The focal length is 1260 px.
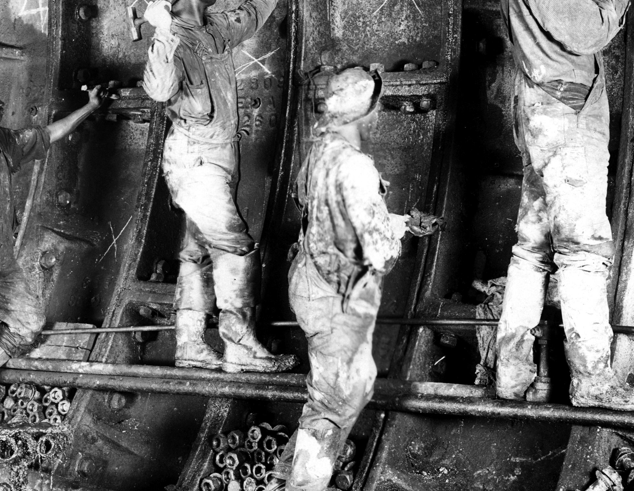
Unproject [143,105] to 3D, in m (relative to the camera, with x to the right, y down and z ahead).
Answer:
(-0.94, -0.76, 6.81)

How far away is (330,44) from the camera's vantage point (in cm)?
638

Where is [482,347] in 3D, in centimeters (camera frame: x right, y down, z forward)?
(70, 43, 536)

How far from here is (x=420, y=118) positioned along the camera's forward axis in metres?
6.03

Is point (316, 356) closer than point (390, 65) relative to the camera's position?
Yes

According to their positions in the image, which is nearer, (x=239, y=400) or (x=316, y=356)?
(x=316, y=356)

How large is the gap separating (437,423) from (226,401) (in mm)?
996

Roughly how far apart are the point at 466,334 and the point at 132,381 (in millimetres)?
1572

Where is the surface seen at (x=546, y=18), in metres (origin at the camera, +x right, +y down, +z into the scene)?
(0.85, -0.84, 4.75)

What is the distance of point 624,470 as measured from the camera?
471cm

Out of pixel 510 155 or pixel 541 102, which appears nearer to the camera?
pixel 541 102

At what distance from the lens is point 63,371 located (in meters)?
6.11

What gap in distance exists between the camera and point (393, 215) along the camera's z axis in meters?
4.84

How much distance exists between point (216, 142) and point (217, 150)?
1.5 inches

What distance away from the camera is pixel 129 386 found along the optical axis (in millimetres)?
5863

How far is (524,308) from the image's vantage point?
4995 mm

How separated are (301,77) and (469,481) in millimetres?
2245

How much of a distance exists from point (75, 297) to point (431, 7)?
248cm

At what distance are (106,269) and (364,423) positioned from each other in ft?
6.83

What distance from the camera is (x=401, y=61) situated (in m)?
6.10

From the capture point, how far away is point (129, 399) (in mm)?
6102
